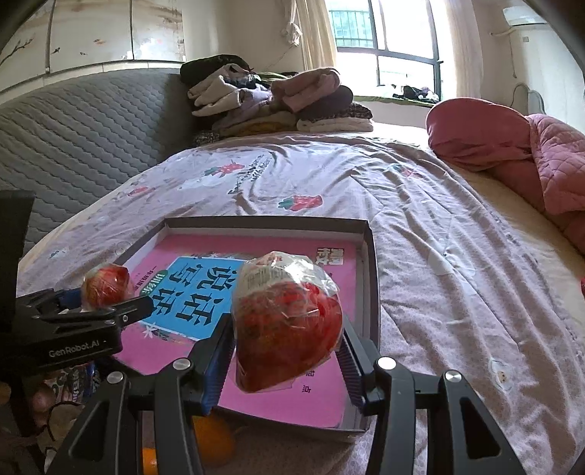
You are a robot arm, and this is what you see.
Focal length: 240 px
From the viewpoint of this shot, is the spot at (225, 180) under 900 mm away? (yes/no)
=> yes
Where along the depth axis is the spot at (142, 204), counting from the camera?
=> 47.5 cm
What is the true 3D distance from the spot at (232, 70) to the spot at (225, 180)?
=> 108.2 cm
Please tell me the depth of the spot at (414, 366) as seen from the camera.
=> 13.7 cm
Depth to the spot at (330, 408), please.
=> 11.7 cm
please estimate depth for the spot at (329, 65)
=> 196.2 cm
